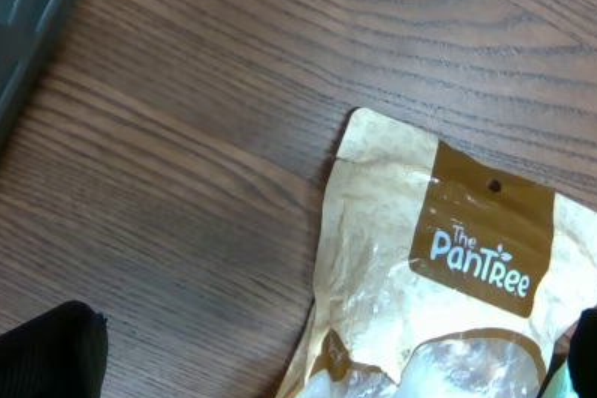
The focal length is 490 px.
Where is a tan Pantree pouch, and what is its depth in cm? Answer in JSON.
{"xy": [465, 256], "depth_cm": 21.4}
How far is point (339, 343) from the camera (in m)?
0.208
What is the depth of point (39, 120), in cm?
22.3
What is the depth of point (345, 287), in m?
0.209
